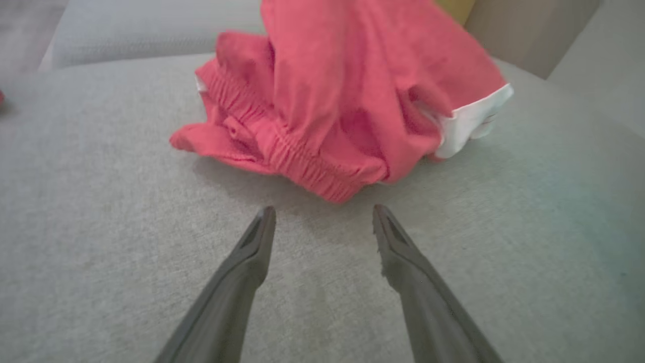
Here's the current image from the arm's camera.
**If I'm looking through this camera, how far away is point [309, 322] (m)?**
About 0.116 m.

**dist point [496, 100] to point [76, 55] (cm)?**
About 56.7 cm.

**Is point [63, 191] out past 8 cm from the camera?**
Yes.

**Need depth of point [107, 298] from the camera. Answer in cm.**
About 10.6 cm.

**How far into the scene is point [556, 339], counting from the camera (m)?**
About 0.135 m.

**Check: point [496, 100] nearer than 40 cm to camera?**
Yes.

